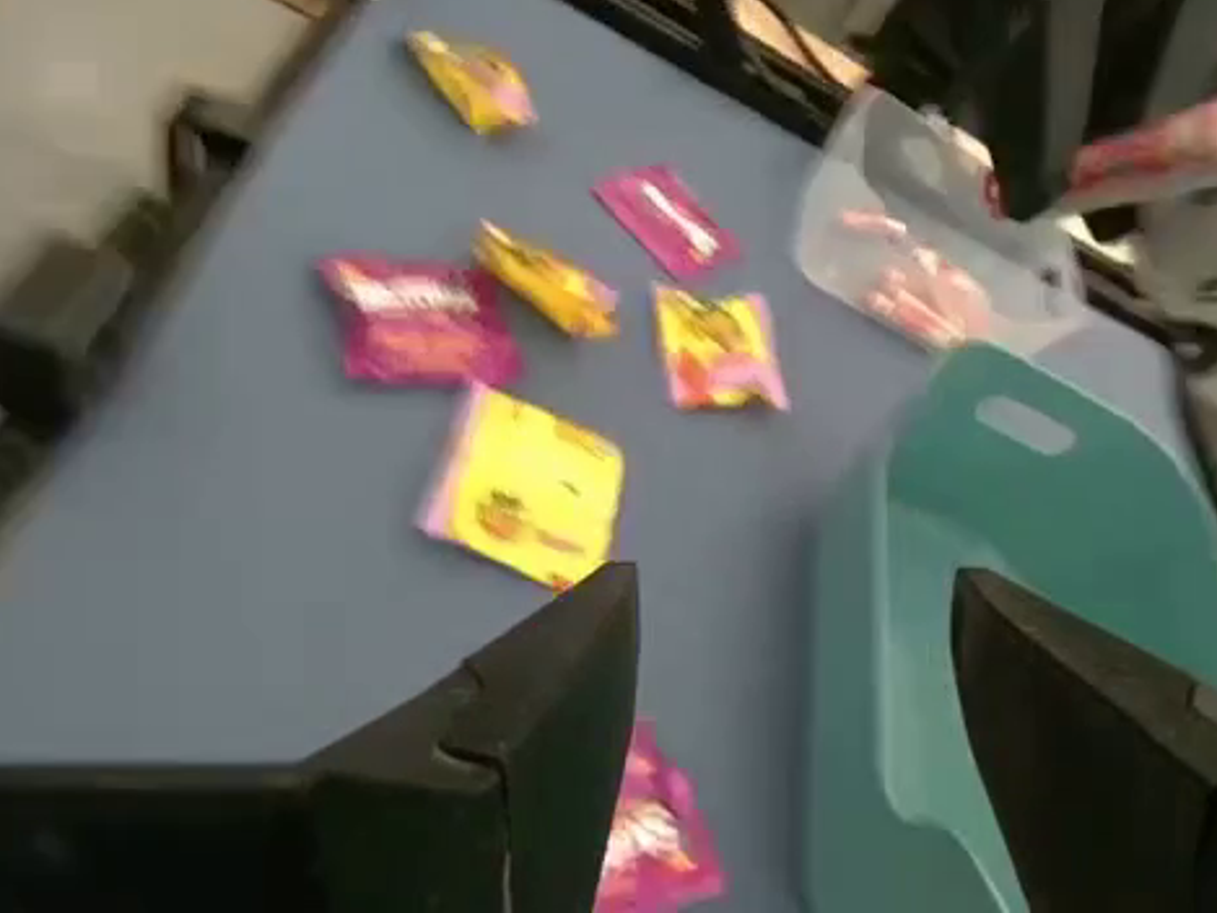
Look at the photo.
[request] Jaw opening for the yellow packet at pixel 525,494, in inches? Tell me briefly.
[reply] For the yellow packet at pixel 525,494, the width is 3.0 inches.
